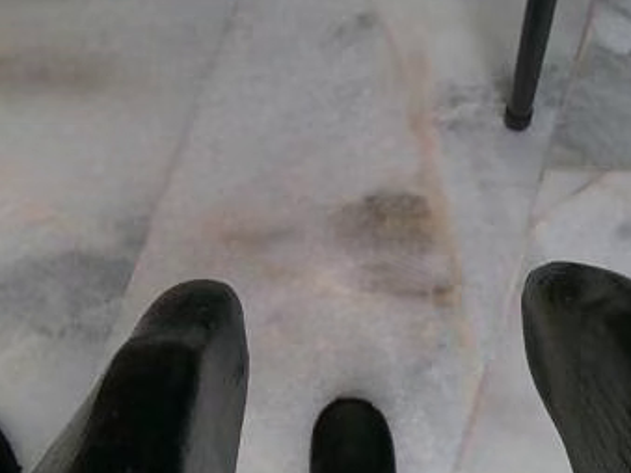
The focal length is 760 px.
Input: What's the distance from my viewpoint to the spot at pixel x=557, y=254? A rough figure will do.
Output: 659 millimeters.
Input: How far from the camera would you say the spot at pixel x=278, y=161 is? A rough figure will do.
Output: 684 millimeters.
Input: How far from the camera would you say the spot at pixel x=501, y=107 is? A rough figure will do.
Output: 682 millimeters.
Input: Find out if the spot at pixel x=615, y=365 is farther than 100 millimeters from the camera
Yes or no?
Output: No.
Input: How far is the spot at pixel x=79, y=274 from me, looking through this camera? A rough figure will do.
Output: 678 millimeters.
